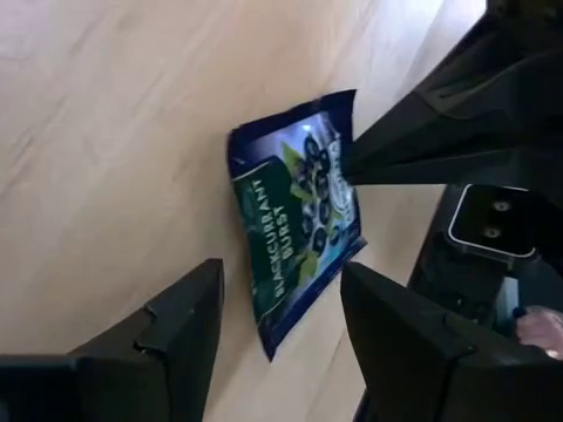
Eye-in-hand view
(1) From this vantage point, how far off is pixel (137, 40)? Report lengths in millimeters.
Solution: It's 74 millimeters away.
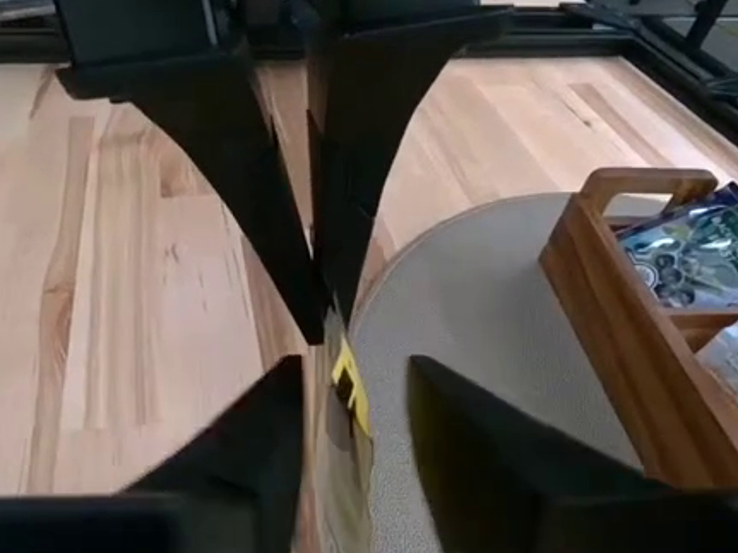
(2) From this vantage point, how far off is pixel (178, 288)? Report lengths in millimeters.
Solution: It's 282 millimeters away.
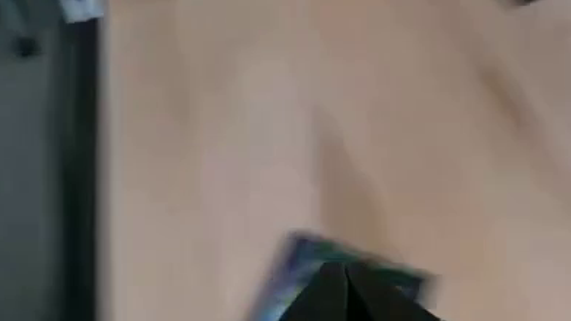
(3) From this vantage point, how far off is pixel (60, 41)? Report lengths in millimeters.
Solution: It's 322 millimeters away.
